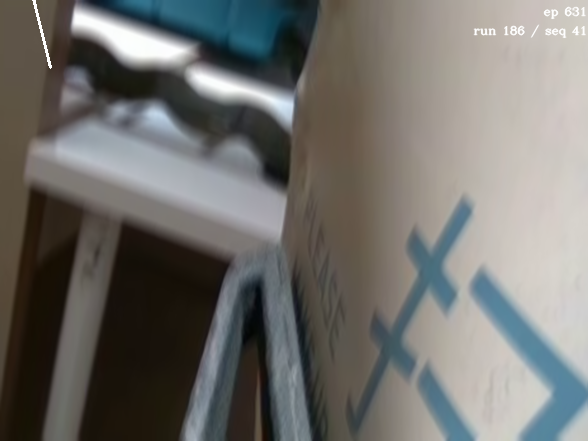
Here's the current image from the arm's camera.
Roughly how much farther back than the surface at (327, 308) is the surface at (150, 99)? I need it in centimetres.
Close to 70.6cm.
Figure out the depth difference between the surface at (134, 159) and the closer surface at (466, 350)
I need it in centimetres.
I'd say 68.2cm.
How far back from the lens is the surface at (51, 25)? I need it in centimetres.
That's 69.1cm.
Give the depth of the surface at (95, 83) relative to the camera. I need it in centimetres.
I'd estimate 82.1cm.
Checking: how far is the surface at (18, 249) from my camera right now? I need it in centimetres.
It's roughly 76.7cm from the lens.
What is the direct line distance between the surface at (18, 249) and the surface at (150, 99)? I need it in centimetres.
They're about 19.3cm apart.
